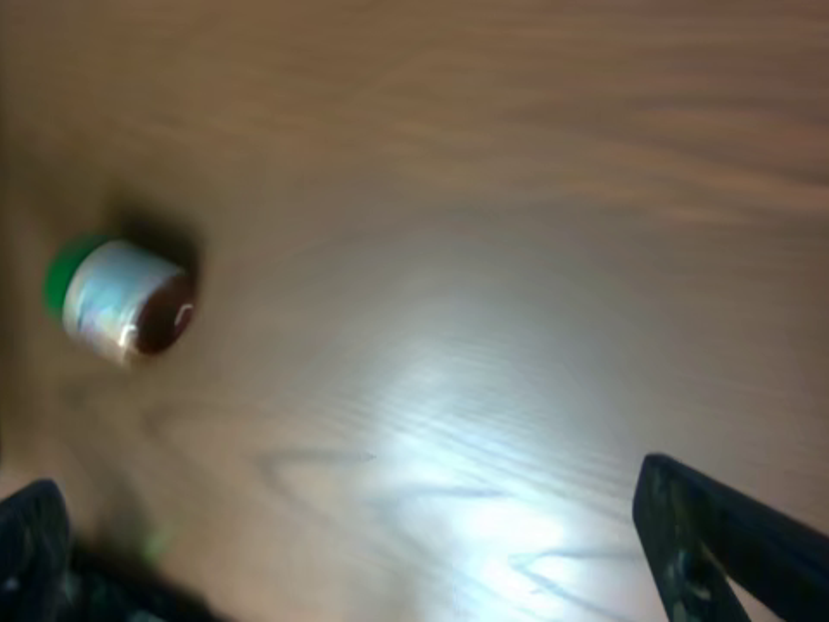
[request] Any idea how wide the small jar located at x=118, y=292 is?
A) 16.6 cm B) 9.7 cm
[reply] B)
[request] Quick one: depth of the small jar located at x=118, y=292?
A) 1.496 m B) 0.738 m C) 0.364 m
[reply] C)
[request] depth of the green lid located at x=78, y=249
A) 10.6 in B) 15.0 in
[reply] B)
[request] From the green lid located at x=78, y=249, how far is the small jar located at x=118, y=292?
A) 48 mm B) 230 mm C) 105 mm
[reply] A)
